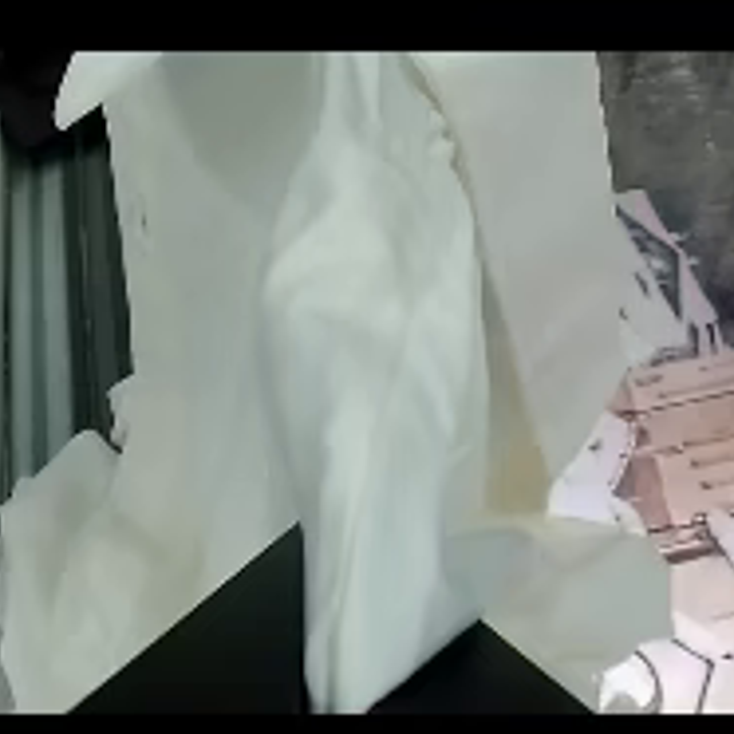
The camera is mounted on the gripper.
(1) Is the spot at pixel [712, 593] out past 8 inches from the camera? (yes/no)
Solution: yes
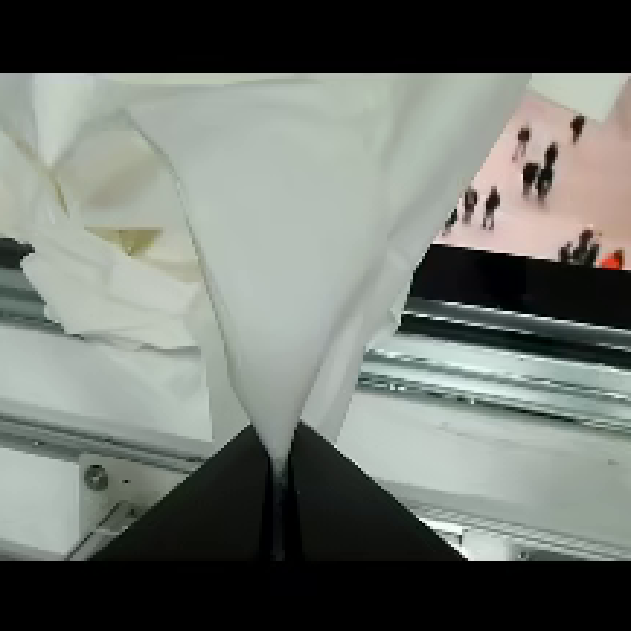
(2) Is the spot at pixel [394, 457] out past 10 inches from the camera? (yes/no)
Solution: yes
